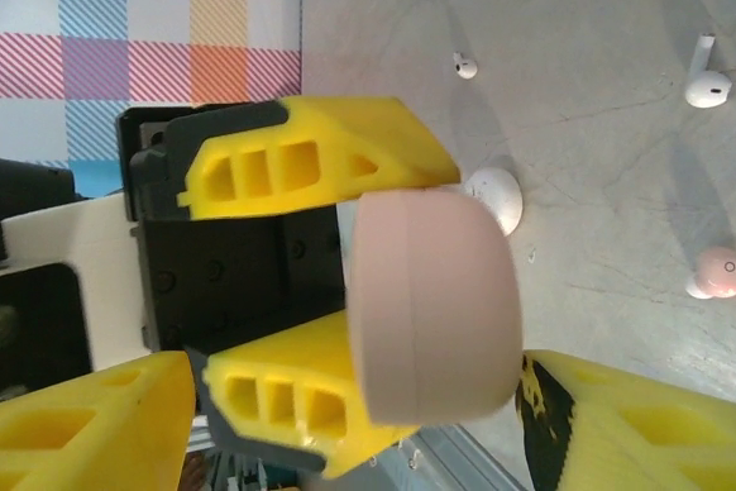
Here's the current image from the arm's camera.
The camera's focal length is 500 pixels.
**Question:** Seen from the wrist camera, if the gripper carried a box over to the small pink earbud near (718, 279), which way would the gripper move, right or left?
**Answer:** right

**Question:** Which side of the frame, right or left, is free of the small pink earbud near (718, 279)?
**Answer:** left

